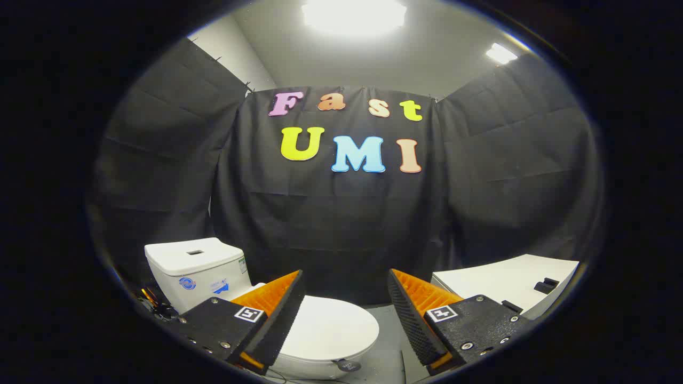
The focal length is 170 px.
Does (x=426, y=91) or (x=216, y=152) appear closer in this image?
(x=216, y=152)

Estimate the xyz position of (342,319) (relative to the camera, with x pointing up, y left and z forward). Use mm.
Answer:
(-416, 19, 405)

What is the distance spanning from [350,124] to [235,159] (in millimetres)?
892

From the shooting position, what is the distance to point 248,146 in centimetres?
107.6

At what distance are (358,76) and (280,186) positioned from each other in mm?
1996

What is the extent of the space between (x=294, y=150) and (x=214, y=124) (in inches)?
28.24

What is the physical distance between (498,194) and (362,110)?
3.892 feet

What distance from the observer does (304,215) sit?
3.584ft

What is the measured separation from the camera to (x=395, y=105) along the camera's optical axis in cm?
124.7

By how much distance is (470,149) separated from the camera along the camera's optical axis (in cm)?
98.6

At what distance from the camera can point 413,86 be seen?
1.802 metres

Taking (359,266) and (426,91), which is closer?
(359,266)

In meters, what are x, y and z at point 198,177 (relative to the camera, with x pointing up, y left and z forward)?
(0.166, 1.024, 0.864)

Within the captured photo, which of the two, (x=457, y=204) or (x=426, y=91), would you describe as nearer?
(x=457, y=204)

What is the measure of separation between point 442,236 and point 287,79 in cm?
284.6

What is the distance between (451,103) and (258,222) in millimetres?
1917

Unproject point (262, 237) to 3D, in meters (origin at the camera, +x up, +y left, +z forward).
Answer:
(-0.291, 0.571, 1.043)

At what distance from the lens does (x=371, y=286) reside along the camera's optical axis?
1.114m

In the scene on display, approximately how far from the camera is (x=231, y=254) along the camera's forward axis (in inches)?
19.37

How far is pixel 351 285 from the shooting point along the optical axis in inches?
43.22

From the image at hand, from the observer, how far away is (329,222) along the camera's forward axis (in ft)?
3.632
